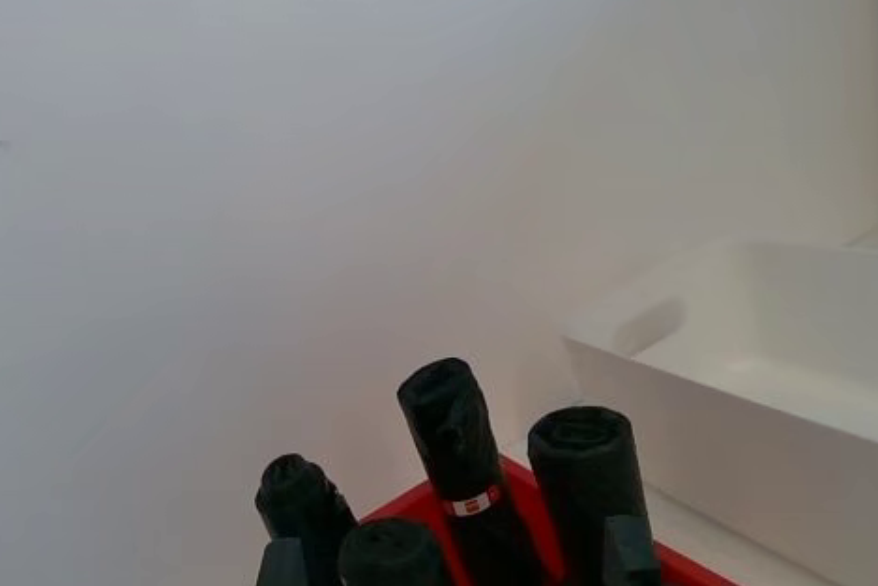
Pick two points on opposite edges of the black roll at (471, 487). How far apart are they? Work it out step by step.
Real span ≈ 3.8 cm
Edge pixels: (440, 499), (503, 475)
Span in the image = √((503 - 440)² + (499 - 475)²) = 67 px
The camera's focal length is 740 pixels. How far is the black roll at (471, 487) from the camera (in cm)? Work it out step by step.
Distance = focal length × real span / span in the image = 740 × 3.8 / 67 = 42.0 cm
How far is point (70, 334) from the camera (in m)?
0.453
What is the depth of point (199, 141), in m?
0.473
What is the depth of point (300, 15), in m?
0.491
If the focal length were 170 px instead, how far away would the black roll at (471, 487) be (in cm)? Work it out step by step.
Distance = focal length × real span / span in the image = 170 × 3.8 / 67 = 9.6 cm
